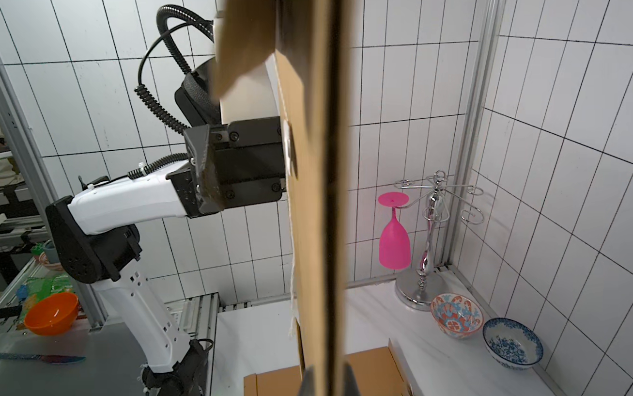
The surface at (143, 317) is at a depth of 53.0 cm.
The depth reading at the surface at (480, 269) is 90.5 cm.
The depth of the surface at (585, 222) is 58.9 cm.
